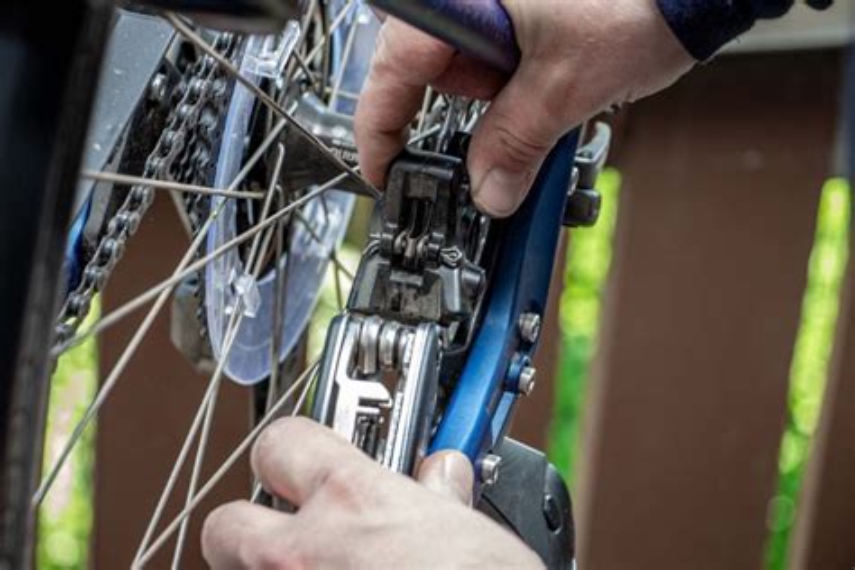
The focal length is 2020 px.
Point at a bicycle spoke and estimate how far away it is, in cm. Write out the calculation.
Position in the image: (141, 330)
Opposite edges: (33, 504), (282, 121)
Size in the image = √((282 − 33)² + (504 − 121)²) = 457 px
Physical size ≈ 18.7 cm
Depth = focal length × physical size / size in the image = 2020 × 18.7 / 457 = 82.7 cm
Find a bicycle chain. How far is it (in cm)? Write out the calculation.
Position in the image: (159, 165)
Opposite edges: (58, 345), (235, 42)
Size in the image = √((235 − 58)² + (345 − 42)²) = 351 px
Physical size ≈ 14.0 cm
Depth = focal length × physical size / size in the image = 2020 × 14.0 / 351 = 80.6 cm
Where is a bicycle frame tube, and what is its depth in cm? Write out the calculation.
Position in the image: (504, 314)
Opposite edges: (464, 451), (569, 134)
Size in the image = √((569 − 464)² + (451 − 134)²) = 334 px
Physical size ≈ 13.2 cm
Depth = focal length × physical size / size in the image = 2020 × 13.2 / 334 = 79.8 cm
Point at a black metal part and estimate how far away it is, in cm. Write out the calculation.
Position in the image: (422, 246)
Opposite edges: (413, 321), (433, 154)
Size in the image = √((433 − 413)² + (321 − 154)²) = 168 px
Physical size ≈ 6.3 cm
Depth = focal length × physical size / size in the image = 2020 × 6.3 / 168 = 75.8 cm
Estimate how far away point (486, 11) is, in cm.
69.0
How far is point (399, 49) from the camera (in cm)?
72.9
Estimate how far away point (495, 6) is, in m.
0.700
